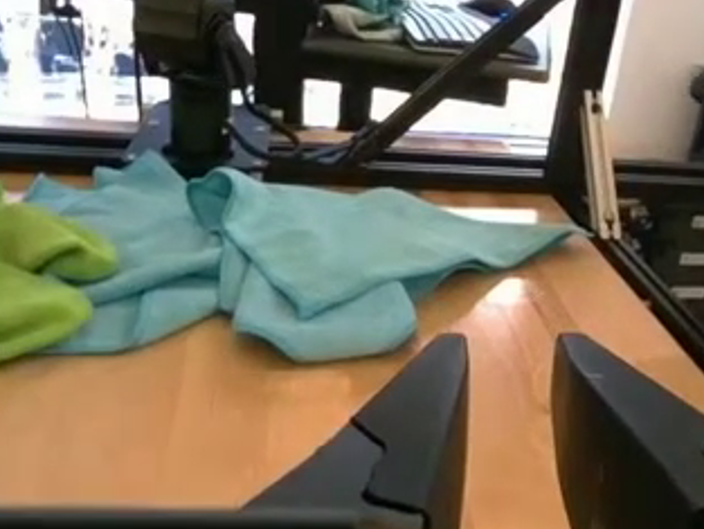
Estimate the distance between the camera and pixel <394, 343>. A rough figure will do. -> 18 in
i need the depth for pixel <374, 208>
A rough figure will do. -> 23 in
Which of pixel <28, 293> and pixel <662, 34> is at the greater distance from the camera? -> Pixel <662, 34>
Is pixel <619, 419> in front of pixel <486, 446>, as seen from the camera? -> Yes
Checking: how far is pixel <700, 174> from my camera right now? A rough figure will do. -> 30 in
